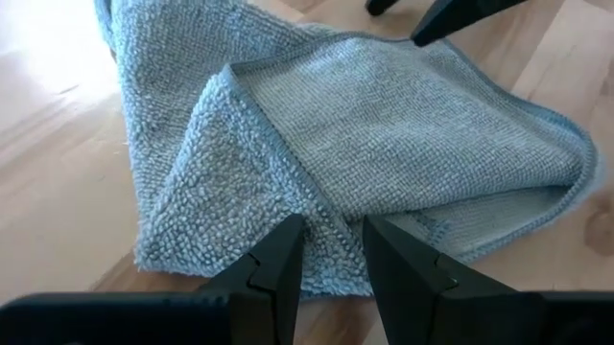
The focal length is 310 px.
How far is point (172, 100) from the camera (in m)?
0.14
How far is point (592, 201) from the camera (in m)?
0.15
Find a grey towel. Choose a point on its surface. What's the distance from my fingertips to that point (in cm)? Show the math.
Where the fingertips would meet: pixel (338, 229), depth ≈ 11.0 cm
Grey towel: pixel (330, 207), depth ≈ 11.2 cm
Ahead = object depth − fingertip depth = 11.2 − 11.0 = 0.2 cm
Right of the fingertips ≈ -0.2 cm
Down from the fingertips ≈ -0.7 cm
Distance = √(ahead² + right² + down²) = √(0.2² + (-0.2)² + (-0.7)²) = 0.8 cm
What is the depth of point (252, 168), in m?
0.12
